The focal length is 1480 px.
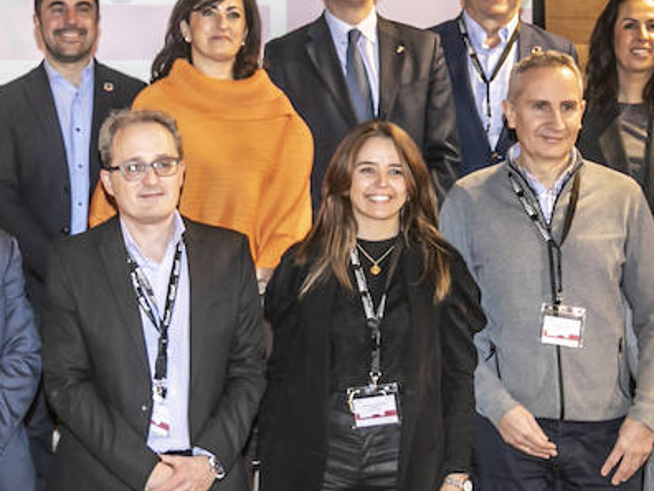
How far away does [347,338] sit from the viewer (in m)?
3.18

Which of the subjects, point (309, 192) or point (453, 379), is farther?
point (309, 192)

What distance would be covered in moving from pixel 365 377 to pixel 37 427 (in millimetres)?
1128

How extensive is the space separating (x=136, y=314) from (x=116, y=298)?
54mm

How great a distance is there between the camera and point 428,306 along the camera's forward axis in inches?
128

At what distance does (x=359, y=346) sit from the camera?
3181 millimetres

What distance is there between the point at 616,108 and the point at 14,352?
5.92 ft

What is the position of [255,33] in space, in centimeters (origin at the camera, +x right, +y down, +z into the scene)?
(-19, -54, 384)

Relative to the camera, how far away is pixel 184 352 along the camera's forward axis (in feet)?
10.4

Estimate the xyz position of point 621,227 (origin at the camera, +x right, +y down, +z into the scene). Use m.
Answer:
(0.65, -0.04, 3.50)

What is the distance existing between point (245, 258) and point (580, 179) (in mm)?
810

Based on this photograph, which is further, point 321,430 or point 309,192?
point 309,192

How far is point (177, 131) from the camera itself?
10.3 feet

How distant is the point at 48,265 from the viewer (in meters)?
3.17

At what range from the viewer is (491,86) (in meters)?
4.31

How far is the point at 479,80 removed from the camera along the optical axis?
432 centimetres

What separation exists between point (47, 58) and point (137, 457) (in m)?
1.47

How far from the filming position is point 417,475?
3.19m

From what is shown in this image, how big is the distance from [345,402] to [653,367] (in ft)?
2.43

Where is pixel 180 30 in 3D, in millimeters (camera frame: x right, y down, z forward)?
(-381, -554, 3855)
